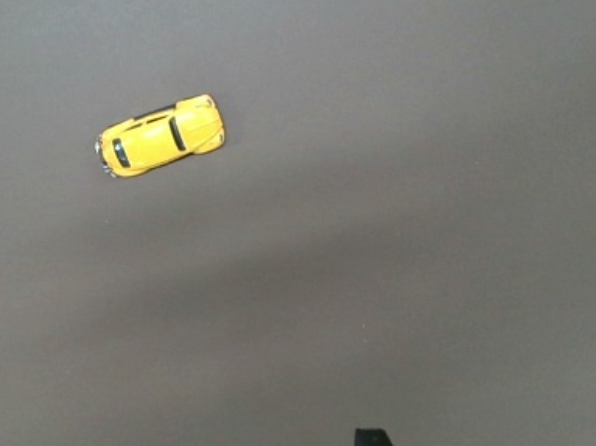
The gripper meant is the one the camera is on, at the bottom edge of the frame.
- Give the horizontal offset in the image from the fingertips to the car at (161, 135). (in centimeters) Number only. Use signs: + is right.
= -3.6
